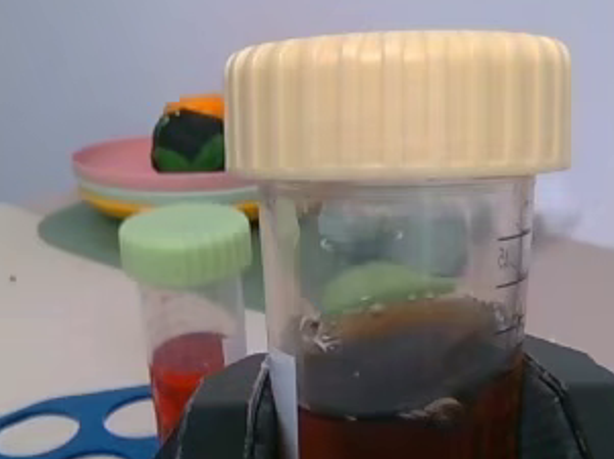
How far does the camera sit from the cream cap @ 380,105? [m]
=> 0.069 metres
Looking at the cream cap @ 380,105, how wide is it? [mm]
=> 12 millimetres
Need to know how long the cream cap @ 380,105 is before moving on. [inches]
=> 1.3 inches
